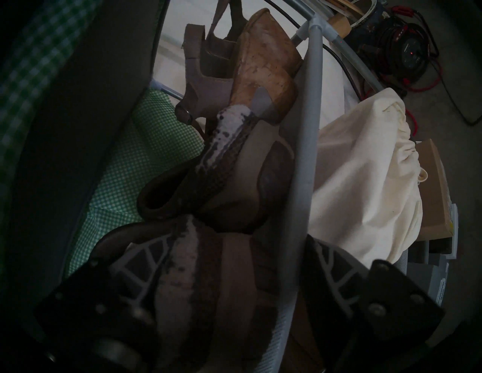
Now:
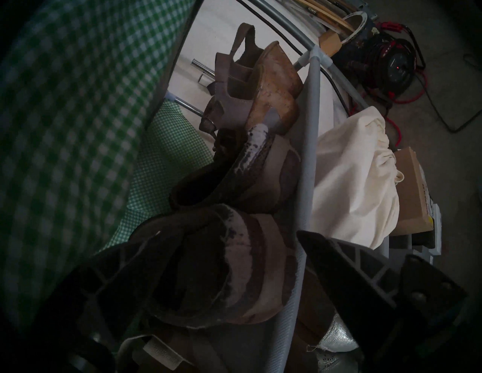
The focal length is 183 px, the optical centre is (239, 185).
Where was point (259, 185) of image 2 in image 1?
[230, 194]
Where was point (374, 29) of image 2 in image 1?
[384, 13]
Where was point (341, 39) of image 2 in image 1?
[351, 22]
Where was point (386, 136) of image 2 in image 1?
[406, 125]
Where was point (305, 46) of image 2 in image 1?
[305, 16]
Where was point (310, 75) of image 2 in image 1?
[310, 47]
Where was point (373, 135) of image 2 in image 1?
[392, 123]
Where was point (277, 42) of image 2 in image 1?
[267, 9]
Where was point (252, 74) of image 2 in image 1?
[235, 48]
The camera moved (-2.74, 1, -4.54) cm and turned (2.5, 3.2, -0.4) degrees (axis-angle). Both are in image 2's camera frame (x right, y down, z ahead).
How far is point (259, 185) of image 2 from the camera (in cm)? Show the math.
Same point in image 1: (230, 194)
Lens distortion: small
Corrected for the turn = (230, 194) rotated by (-2.5, -3.2, 0.4) degrees = (220, 202)
Disparity in x = 220 - 259 = -39 px
Pixels from centre = 220 - 239 = -19 px
Depth = (focal length * move right - pixels from centre * move ahead) / disparity = (183 * (-2.74) - (-19) * (-4.54)) / (-39) = (-501.42 - 86.26) / (-39) = -587.68 / (-39) = 15.1 cm
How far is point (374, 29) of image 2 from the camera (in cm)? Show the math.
Same point in image 1: (384, 13)
Lens distortion: too large to triangulate
Depth by eye ≈ 74.8 cm
